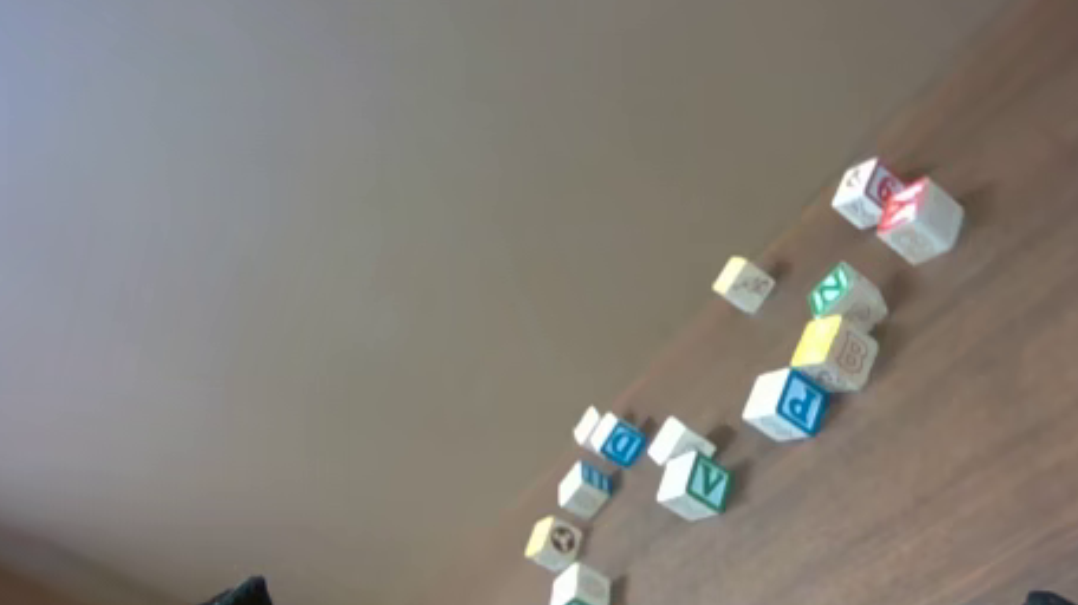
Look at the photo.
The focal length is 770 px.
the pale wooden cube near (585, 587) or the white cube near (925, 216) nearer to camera I'd say the white cube.
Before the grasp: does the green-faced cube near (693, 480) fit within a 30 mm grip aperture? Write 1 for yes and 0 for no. 0
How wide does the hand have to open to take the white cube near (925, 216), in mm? Looks like 39 mm.
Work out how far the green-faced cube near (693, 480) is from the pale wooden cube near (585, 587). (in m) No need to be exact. My estimate is 0.12 m.
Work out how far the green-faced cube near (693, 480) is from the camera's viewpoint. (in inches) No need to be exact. It's about 18 in away.
